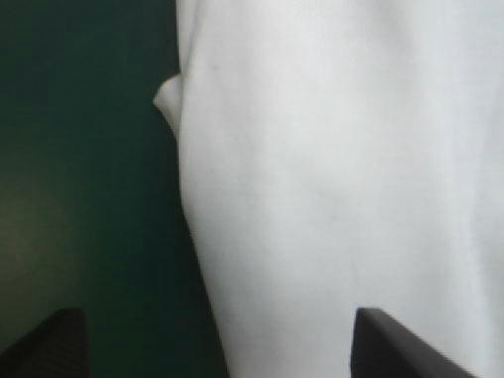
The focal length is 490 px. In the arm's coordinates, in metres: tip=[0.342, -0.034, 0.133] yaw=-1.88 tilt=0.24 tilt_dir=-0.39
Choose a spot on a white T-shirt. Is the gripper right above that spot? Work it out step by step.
White T-shirt: at (357, 136)
Going straight down, the gripper lands at: (219, 288)
Error right in the picture ≈ 0.048 m
Error up in the picture ≈ 0.051 m
Picture right, in the arm's axes = (cos(yaw), sin(yaw)) = (cos(-1.88), sin(-1.88)) = (-0.304, -0.953)
Picture up, in the arm's axes = (-sin(yaw), cos(yaw)) = (0.953, -0.304)
Move = error right × picture right + error up × picture up = 0.048 × (-0.304, -0.953) + 0.051 × (0.953, -0.304) = (0.034, -0.061) m
New position = tip + move = (0.342, -0.034) + (0.034, -0.061) = (0.376, -0.095) m
Distance to move = √(0.034² + (-0.061)²) = 0.070 m
Lined up (within 0.02 m)? 0.070 ≥ 0.02, so no
